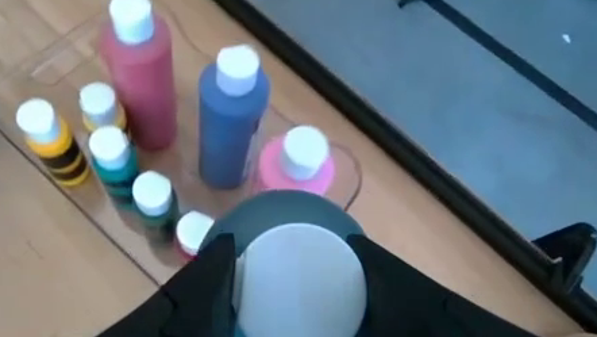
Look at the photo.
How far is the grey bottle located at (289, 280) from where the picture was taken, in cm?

8.7

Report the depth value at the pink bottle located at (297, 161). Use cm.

26.3

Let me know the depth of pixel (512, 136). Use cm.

162.9

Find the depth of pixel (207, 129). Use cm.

32.6

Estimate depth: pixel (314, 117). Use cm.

47.4

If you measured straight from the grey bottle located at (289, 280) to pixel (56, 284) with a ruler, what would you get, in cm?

34.3

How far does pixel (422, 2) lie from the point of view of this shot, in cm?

181.8

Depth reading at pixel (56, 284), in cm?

35.1

